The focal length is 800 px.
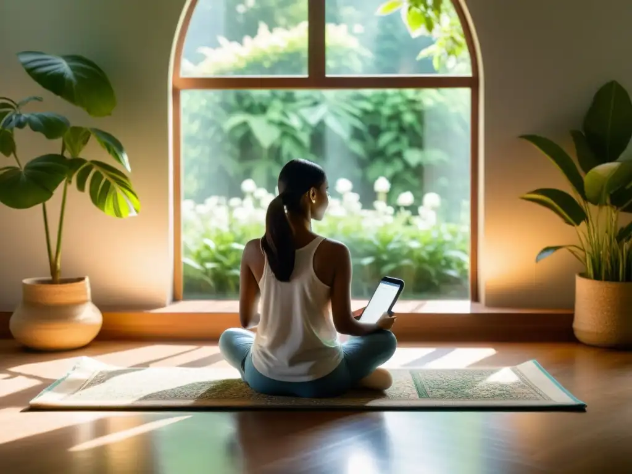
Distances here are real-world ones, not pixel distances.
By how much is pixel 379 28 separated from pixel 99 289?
2332 millimetres

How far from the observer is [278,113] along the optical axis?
4973 mm

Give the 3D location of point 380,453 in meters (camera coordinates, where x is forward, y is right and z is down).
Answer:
(2.74, 0.22, 0.74)

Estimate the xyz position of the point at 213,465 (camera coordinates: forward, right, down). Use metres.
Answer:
(2.63, -0.34, 0.75)

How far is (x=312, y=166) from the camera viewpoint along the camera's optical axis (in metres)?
3.15

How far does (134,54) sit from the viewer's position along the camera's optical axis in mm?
4734

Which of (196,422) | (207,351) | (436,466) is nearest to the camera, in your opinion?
(436,466)

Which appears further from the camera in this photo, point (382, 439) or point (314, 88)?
point (314, 88)

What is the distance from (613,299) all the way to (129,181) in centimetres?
271

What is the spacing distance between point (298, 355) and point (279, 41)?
237 centimetres

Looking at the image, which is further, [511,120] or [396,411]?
[511,120]

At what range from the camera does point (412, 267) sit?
498cm

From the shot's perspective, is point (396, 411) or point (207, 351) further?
point (207, 351)

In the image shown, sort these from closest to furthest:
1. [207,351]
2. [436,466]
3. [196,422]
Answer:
[436,466] < [196,422] < [207,351]

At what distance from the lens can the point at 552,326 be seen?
4621 mm

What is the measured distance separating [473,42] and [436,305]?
63.3 inches

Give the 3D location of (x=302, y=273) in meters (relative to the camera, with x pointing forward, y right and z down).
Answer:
(3.15, -0.05, 0.14)

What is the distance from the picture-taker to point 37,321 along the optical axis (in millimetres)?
4234

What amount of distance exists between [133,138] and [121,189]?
1.67ft

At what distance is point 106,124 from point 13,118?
31.0 inches

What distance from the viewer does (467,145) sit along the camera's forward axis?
4953 millimetres

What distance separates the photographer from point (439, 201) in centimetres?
498

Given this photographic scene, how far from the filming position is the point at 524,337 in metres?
4.62
